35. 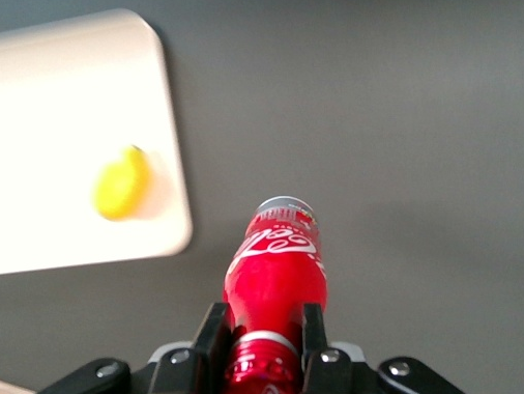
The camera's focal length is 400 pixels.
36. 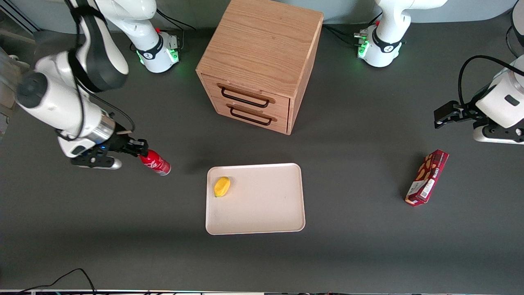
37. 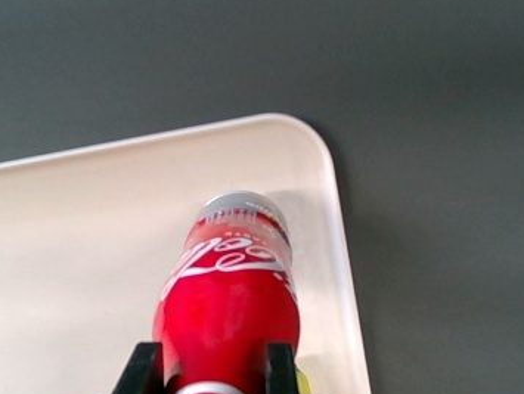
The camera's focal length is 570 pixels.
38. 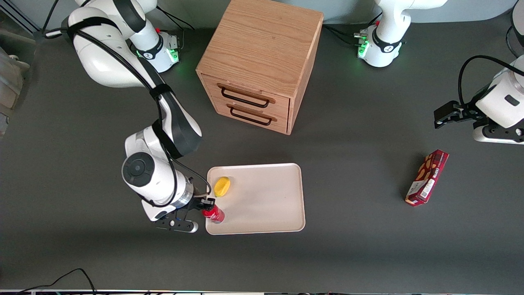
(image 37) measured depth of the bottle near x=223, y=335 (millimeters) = 156
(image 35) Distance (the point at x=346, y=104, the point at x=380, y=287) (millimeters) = 205
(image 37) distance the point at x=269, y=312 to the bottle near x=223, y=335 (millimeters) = 20
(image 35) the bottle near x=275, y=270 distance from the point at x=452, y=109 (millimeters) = 330
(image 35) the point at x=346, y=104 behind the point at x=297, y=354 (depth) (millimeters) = 287
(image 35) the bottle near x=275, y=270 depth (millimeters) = 165
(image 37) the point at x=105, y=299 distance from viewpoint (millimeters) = 348
